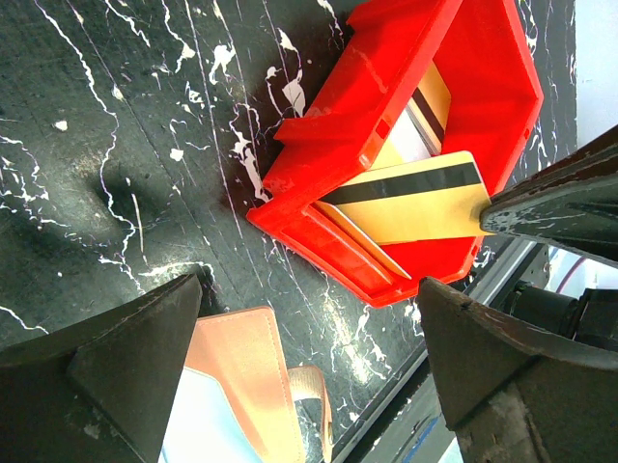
Query: To push the gold credit card at (432, 198) out of the shot without it ever being centred, should the camera turn left or right?
a) right
b) left
Result: b
Query: If the gold credit card at (432, 198) were removed, would the number of items to the right of the gripper, from the camera's view, go down?
a) yes
b) no
Result: a
